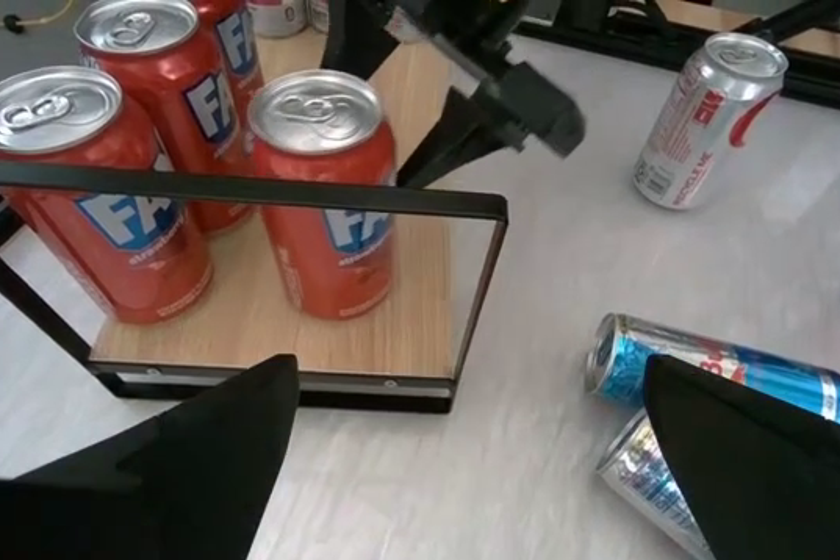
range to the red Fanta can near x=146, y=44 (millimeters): 224
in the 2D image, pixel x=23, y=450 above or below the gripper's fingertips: below
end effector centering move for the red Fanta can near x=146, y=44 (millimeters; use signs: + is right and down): -133, -81
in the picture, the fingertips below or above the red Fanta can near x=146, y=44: below
